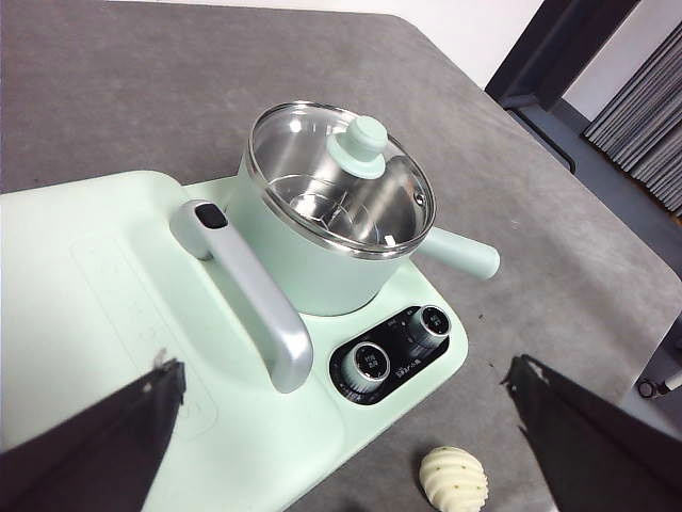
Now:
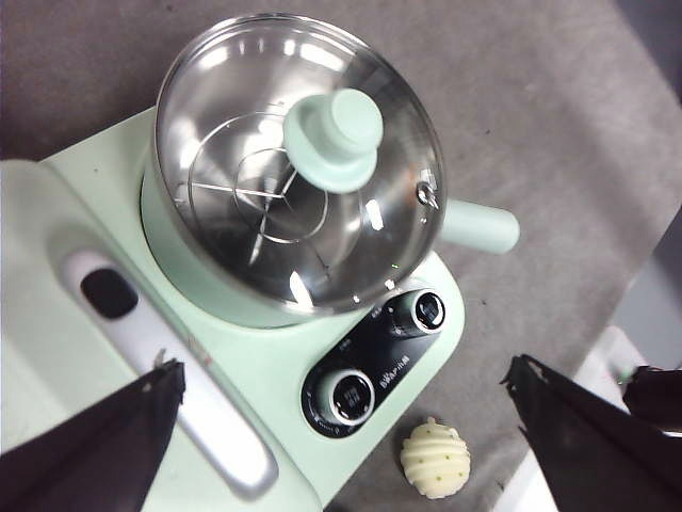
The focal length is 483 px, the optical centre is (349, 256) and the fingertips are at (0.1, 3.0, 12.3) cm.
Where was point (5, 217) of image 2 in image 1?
[147, 194]
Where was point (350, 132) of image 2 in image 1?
[368, 129]
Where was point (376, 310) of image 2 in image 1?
[391, 321]
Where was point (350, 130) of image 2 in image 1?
[367, 128]
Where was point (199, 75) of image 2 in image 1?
[274, 135]
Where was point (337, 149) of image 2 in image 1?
[360, 144]
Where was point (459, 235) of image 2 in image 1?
[445, 252]
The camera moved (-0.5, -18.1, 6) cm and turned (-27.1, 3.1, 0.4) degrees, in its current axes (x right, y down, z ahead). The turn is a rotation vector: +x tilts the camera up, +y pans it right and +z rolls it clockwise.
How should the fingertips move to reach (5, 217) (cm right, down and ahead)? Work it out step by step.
In image 1: (147, 194)
Lens distortion: small
Corrected for the turn = (147, 194) rotated by (27.1, -3.1, -0.4) degrees = (68, -79)
Disparity in y = -79 - 217 = -296 px
Pixels from centre = -79 - 256 = -335 px
Depth = (focal length × move down - pixels from centre × move ahead) / disparity = (483 × (-18.1) - (-335) × 6) / (-296) = (-8742.3 - (-2010)) / (-296) = -6732.3 / (-296) = 22.7 cm
Right of the camera ≈ -16.0 cm
Down from the camera ≈ -1.8 cm
From the fingertips = (right, down, depth) - fingertips = (-16.0, -1.8, 22.7) - (0.1, 3.0, 12.3) = (-16.1, -4.8, 10.4) cm
Between the fingers? no
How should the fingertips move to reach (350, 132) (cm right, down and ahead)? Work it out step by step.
In image 1: (368, 129)
Lens distortion: small
Corrected for the turn = (368, 129) rotated by (27.1, -3.1, -0.4) degrees = (341, -176)
Disparity in y = -176 - 132 = -308 px
Pixels from centre = -176 - 256 = -432 px
Depth = (focal length × move down - pixels from centre × move ahead) / disparity = (483 × (-18.1) - (-432) × 6) / (-308) = (-8742.3 - (-2592)) / (-308) = -6150.3 / (-308) = 20.0 cm
Right of the camera = (x - centre x) × depth / focal length = (350 - 349) × 20.0 / 483 = 0.0 cm
Down from the camera = (y - centre y) × depth / focal length = (132 - 256) × 20.0 / 483 = -5.1 cm
From the fingertips = (right, down, depth) - fingertips = (0.0, -5.1, 20.0) - (0.1, 3.0, 12.3) = (-0.1, -8.1, 7.7) cm
Between the fingers? no
